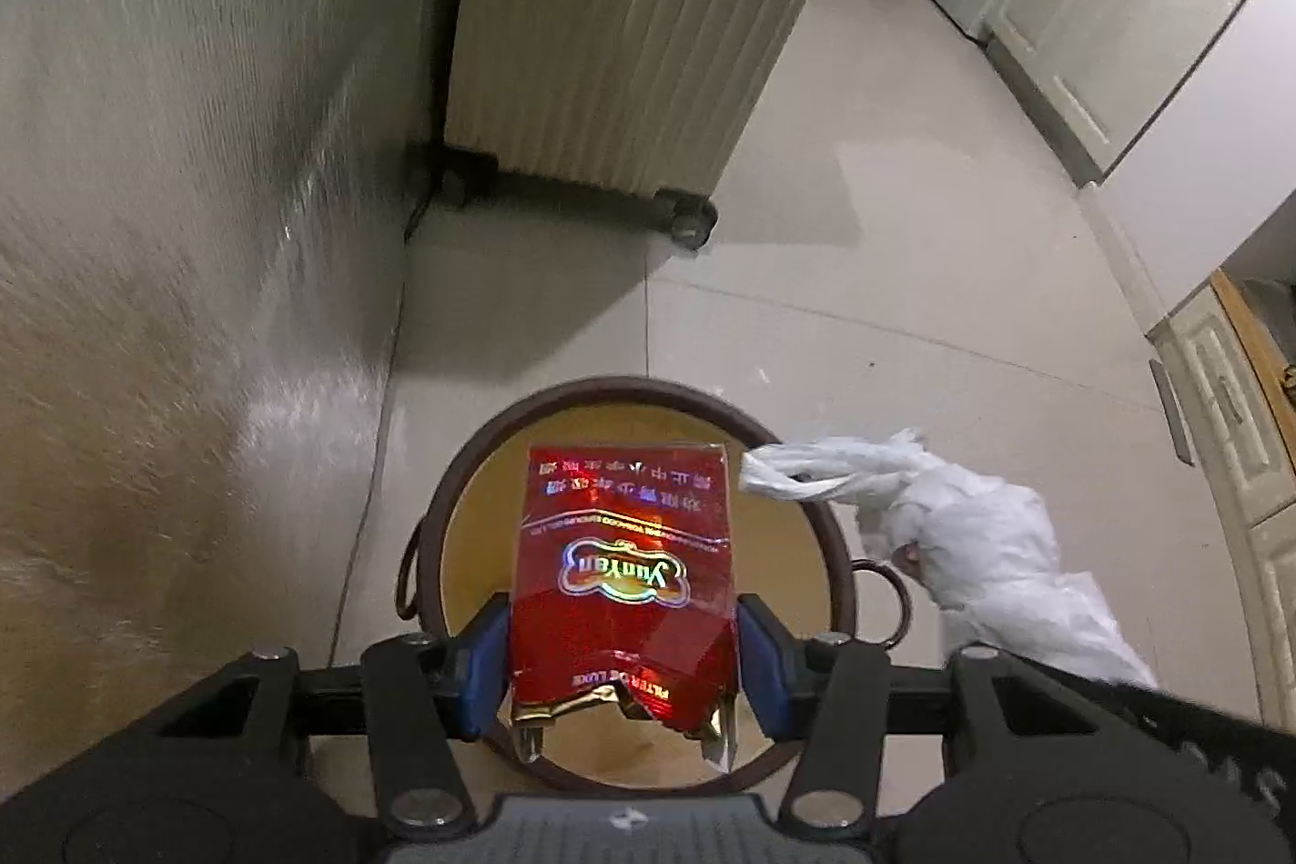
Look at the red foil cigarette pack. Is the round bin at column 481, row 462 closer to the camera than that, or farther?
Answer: farther
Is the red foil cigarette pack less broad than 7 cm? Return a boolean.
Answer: true
